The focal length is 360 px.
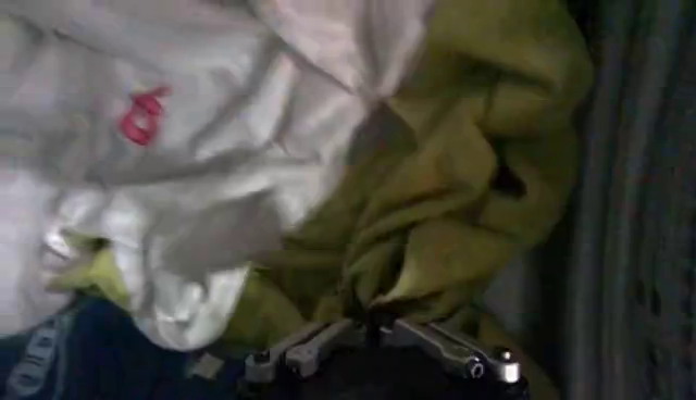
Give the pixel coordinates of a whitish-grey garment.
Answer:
(163,185)

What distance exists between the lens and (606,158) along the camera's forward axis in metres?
0.202
